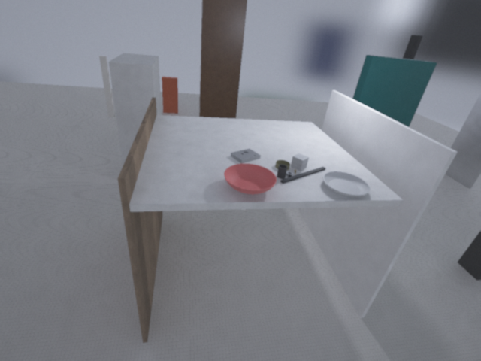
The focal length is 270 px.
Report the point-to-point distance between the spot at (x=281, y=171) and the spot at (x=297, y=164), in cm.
12.9 cm.
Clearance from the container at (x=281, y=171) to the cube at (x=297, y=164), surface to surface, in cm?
9.4 cm.
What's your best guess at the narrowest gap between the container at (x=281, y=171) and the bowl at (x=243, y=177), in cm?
5.2 cm.
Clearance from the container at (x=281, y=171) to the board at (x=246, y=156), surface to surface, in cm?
15.0 cm.
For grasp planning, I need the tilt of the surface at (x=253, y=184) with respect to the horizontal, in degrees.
1 degree.
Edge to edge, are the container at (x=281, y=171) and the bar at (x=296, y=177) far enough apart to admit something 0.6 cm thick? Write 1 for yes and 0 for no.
1
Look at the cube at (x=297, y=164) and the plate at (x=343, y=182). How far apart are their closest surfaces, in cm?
9.9 cm.
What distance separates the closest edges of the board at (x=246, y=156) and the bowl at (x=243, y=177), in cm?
9.3 cm.
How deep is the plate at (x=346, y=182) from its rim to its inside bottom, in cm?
2.2 cm.
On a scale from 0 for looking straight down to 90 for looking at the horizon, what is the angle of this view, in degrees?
60 degrees.
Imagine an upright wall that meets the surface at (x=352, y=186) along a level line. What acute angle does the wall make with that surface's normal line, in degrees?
2 degrees.
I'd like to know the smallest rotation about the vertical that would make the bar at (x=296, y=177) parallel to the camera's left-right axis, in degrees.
36 degrees.
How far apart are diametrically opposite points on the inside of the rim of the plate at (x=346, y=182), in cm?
17.4 cm.
